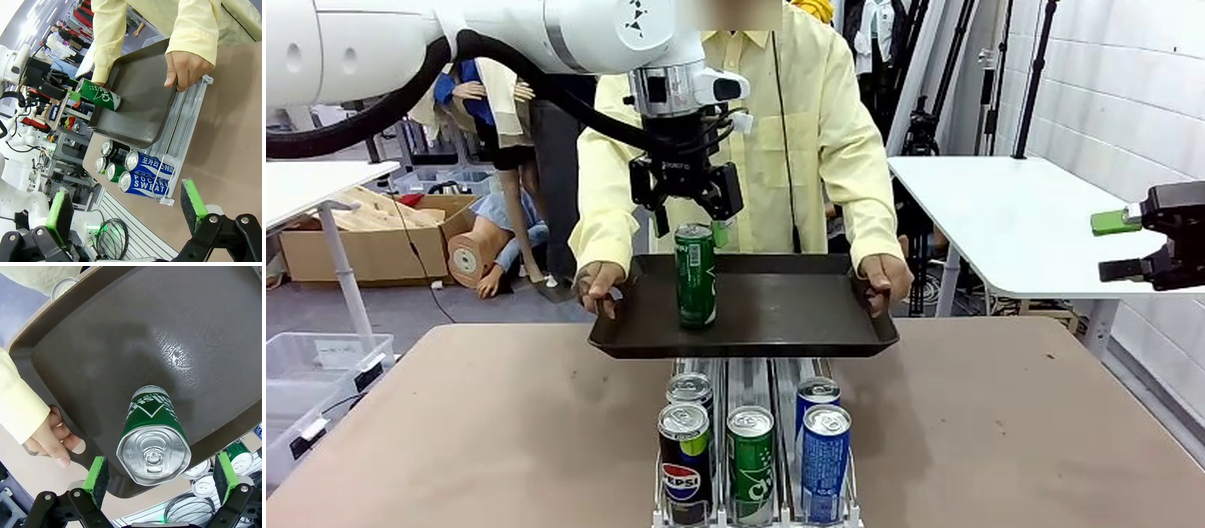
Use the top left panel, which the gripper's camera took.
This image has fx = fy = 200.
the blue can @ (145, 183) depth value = 47.0 cm
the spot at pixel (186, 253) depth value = 7.3 cm
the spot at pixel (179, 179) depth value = 51.3 cm
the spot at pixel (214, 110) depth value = 49.6 cm
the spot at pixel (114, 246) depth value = 84.7 cm
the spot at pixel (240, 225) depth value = 8.4 cm
